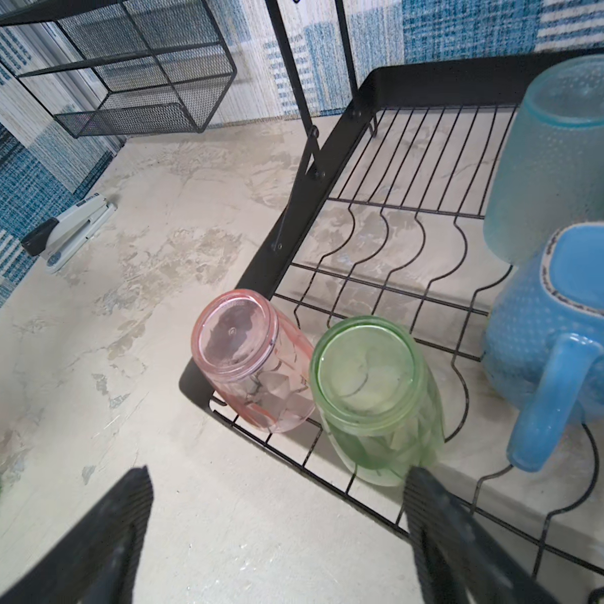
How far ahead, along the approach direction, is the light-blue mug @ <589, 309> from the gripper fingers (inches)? Still 2.8 inches.
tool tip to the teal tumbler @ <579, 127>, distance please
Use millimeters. Distance is 238 millimeters.
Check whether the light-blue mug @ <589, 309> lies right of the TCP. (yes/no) yes
